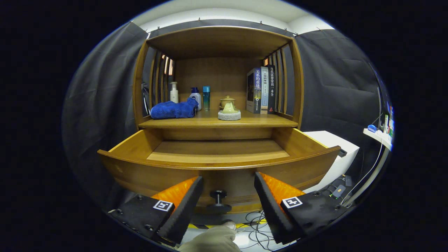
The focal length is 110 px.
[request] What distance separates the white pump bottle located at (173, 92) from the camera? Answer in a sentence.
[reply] The range from the camera to the white pump bottle located at (173, 92) is 52.0 cm.
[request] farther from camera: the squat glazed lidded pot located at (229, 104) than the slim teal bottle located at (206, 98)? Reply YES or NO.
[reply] NO
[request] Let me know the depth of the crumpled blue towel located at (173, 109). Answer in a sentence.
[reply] The camera sees the crumpled blue towel located at (173, 109) at a depth of 36.2 cm.
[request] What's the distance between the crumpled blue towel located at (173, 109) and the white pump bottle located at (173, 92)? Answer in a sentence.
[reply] The crumpled blue towel located at (173, 109) and the white pump bottle located at (173, 92) are 23.1 cm apart.
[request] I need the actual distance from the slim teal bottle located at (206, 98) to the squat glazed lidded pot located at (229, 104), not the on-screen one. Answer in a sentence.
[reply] Between the slim teal bottle located at (206, 98) and the squat glazed lidded pot located at (229, 104), the distance is 24.5 cm.
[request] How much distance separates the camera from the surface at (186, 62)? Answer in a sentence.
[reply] The estimated depth of the surface at (186, 62) from the camera is 53.7 cm.
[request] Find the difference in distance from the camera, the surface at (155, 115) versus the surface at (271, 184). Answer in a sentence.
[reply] Along the optical axis, the surface at (155, 115) is offset behind the surface at (271, 184) by 24.7 cm.
